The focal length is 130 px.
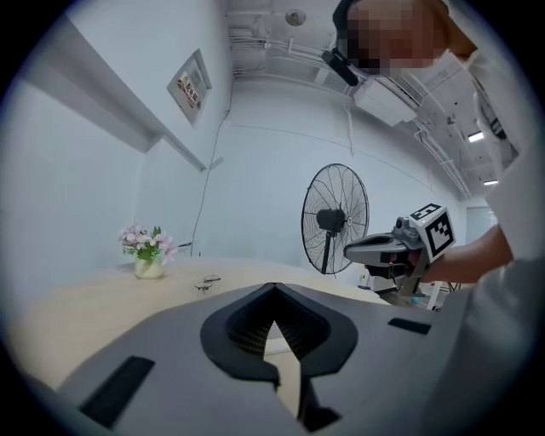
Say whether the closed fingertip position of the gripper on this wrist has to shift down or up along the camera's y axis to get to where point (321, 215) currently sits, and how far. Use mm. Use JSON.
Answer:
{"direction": "up", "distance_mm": 83}

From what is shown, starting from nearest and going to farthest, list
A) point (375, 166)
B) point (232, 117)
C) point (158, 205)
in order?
point (158, 205)
point (232, 117)
point (375, 166)

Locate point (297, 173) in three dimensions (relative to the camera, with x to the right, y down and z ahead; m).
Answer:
(0.294, -0.561, 1.503)

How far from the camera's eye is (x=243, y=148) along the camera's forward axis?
4.738 ft

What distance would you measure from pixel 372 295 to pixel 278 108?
2.177 m

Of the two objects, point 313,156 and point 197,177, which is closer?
point 197,177

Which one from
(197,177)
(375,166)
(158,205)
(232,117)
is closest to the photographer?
(158,205)

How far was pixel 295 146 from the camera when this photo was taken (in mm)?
1502

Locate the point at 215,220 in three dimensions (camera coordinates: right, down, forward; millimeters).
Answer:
(-671, 23, 1416)

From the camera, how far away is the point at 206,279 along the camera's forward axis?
0.421m

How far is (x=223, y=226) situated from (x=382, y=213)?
2264 millimetres

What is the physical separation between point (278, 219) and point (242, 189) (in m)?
0.551

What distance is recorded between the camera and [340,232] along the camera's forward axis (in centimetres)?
92.4

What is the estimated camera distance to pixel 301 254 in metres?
1.502

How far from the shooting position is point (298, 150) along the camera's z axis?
59.24 inches

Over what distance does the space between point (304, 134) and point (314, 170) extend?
1.774ft

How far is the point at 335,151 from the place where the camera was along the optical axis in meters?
1.550

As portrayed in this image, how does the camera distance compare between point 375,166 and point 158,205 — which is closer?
point 158,205

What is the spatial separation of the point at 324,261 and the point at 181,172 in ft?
4.610

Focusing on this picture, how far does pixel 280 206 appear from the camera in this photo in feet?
4.866

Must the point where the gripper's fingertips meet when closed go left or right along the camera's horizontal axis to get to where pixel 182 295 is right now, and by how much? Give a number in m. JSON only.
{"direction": "left", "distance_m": 0.271}

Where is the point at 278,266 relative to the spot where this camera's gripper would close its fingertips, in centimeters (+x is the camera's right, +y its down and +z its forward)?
(2.1, 21.1, 56.8)

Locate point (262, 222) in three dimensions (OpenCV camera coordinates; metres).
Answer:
(-0.125, 0.042, 1.465)

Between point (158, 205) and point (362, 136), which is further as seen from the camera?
point (362, 136)

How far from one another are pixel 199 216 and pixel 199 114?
1.082m

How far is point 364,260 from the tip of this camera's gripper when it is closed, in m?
0.149

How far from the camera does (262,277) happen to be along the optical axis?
1.737 feet
